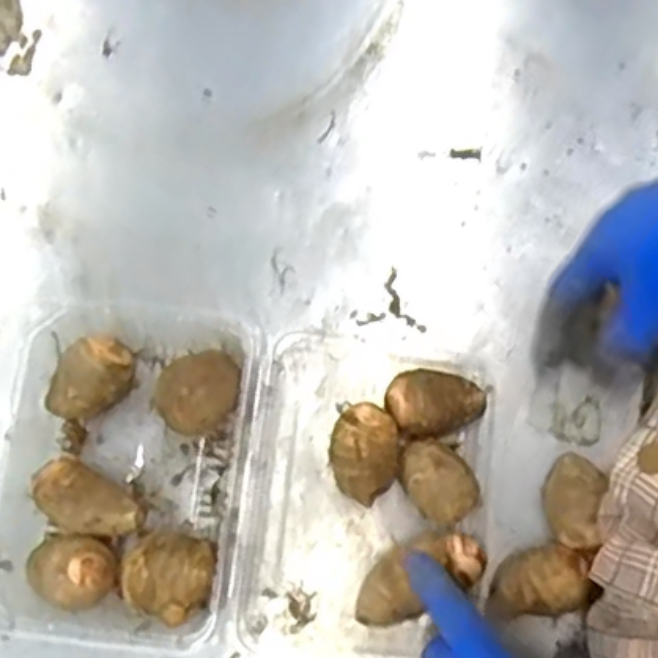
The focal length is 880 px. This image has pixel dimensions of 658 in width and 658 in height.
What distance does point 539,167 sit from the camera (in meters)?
0.539

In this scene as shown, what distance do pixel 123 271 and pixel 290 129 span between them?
13.4 centimetres

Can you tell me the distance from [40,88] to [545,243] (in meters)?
0.331

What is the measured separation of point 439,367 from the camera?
499mm

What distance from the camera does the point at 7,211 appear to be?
55.1 cm

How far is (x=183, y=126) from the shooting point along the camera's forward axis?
21.93 inches

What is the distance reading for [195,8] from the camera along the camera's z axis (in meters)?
0.573

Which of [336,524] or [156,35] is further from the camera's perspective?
[156,35]

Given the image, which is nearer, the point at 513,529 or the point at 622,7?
the point at 513,529

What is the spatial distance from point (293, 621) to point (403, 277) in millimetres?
206

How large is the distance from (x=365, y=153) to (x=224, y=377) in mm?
168

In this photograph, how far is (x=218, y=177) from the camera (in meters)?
0.548

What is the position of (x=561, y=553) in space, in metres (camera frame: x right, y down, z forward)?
(0.122, 0.118, 0.463)

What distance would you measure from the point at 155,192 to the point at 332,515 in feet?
0.736

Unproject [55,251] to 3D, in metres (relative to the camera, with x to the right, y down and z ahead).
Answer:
(-0.166, -0.048, 0.545)

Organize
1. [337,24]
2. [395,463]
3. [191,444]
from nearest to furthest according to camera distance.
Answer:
[395,463]
[191,444]
[337,24]

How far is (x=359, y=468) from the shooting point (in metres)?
0.462

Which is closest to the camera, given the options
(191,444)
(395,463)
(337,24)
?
(395,463)

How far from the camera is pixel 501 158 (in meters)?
0.541

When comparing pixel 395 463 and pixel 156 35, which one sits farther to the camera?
pixel 156 35

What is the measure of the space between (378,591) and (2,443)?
0.770 feet

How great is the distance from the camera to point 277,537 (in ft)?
1.642

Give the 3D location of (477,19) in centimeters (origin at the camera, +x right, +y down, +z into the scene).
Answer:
(9.6, -19.9, 56.4)
